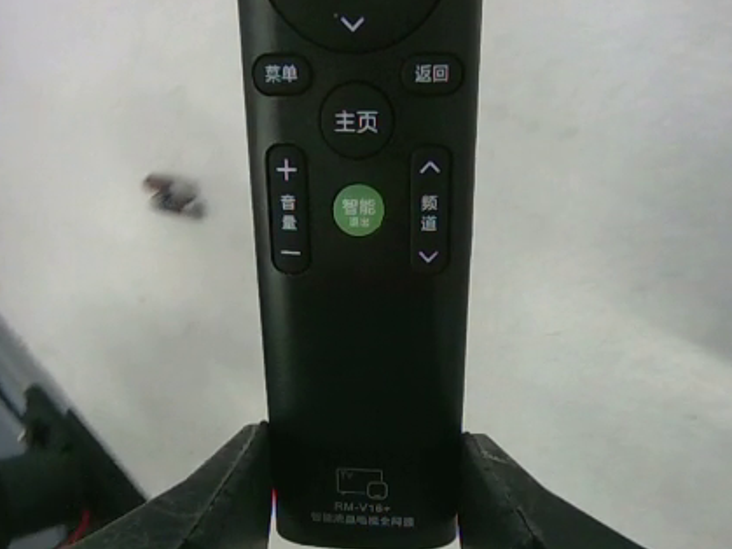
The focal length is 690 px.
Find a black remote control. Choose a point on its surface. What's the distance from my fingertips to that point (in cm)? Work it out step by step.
Where the fingertips would meet: pixel (365, 448), depth ≈ 14.9 cm
Black remote control: pixel (360, 32), depth ≈ 10.8 cm
Ahead = object depth − fingertip depth = 10.8 − 14.9 = -4.1 cm
Right of the fingertips ≈ 0.0 cm
Down from the fingertips ≈ -7.1 cm
Straight-line distance = √(ahead² + right² + down²) = √((-4.1)² + 0.0² + (-7.1)²) = 8.2 cm
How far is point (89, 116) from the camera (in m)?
0.446
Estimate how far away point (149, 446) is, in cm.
46.0
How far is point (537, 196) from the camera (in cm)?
23.3
